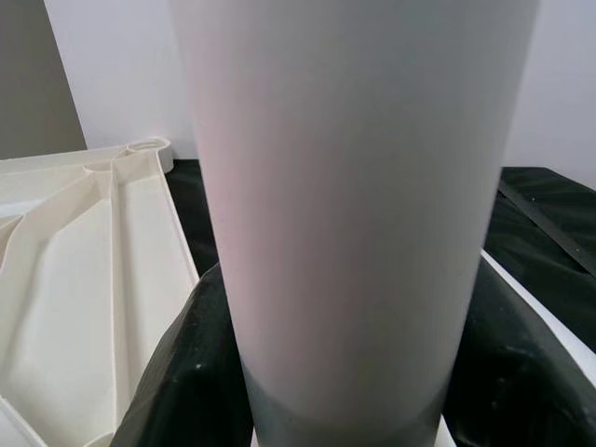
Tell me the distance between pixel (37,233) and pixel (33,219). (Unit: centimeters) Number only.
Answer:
2.4
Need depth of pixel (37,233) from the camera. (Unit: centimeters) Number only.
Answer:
34.9
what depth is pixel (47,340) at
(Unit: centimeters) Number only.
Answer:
22.4
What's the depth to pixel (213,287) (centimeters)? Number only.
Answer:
7.0
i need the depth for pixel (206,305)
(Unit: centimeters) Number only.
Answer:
6.6
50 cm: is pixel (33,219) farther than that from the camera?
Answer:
Nope.
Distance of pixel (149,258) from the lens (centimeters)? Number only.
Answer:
32.2
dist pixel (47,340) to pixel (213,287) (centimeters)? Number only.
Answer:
21.3
